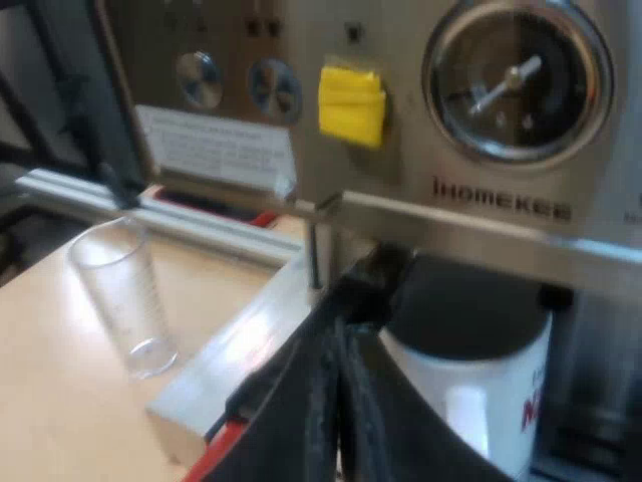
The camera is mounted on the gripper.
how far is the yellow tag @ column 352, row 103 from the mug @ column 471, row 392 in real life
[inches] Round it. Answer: roughly 6 in
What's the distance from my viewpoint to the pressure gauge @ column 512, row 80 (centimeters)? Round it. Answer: Estimated at 15 cm.
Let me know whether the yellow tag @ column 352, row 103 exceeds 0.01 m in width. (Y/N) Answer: Y
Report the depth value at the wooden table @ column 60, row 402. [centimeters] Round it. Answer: Roughly 47 cm from the viewpoint.
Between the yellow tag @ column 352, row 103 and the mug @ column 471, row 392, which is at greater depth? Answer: The mug is more distant.
